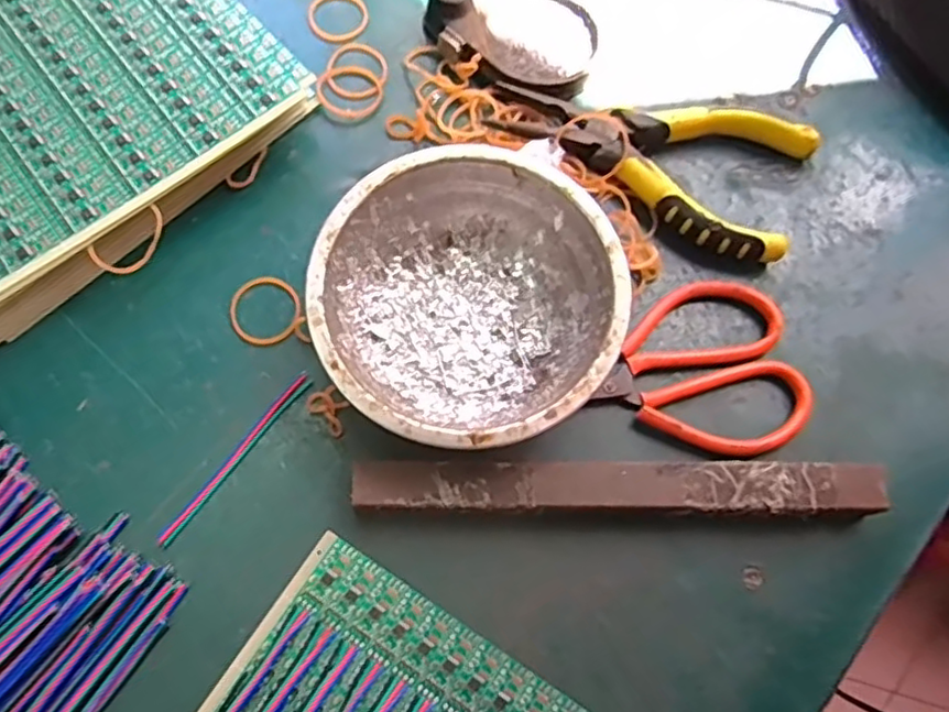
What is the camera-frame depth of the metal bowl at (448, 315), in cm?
30.3
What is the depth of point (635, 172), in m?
0.334
